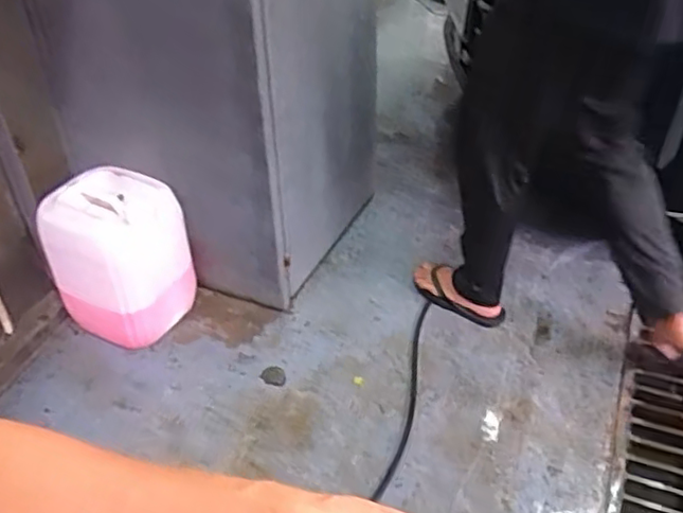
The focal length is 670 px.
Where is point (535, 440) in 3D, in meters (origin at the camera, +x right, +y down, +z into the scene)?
(0.424, 0.402, 1.478)

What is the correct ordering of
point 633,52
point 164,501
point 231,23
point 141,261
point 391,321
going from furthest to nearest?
1. point 391,321
2. point 141,261
3. point 633,52
4. point 231,23
5. point 164,501

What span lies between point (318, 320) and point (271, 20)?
763 millimetres

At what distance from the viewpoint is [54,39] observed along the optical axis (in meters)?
1.348

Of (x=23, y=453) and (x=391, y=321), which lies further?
(x=391, y=321)

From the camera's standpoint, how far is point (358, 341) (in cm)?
165.3

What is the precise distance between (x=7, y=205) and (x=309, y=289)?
74.2 cm

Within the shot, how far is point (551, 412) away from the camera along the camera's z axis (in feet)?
4.992

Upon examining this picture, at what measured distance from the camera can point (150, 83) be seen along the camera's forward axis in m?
1.357

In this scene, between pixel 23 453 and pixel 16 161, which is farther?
pixel 16 161

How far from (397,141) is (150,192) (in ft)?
3.185

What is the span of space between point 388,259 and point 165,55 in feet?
2.721

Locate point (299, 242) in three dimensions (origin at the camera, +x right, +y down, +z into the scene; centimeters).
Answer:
(-11.9, -4.0, 190.4)

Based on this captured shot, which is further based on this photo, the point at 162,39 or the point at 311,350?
the point at 311,350

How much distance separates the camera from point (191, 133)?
1415 mm

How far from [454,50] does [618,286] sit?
0.877 m

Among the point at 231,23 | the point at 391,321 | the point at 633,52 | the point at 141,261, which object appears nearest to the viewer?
the point at 231,23

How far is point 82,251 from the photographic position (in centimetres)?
147.2

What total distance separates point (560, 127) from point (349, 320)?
680mm

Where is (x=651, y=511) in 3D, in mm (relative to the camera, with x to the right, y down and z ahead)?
(620, 509, 1349)

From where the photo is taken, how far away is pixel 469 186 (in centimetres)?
148.0

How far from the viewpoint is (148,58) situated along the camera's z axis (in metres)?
1.320

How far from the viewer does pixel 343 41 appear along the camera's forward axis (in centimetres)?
151.7
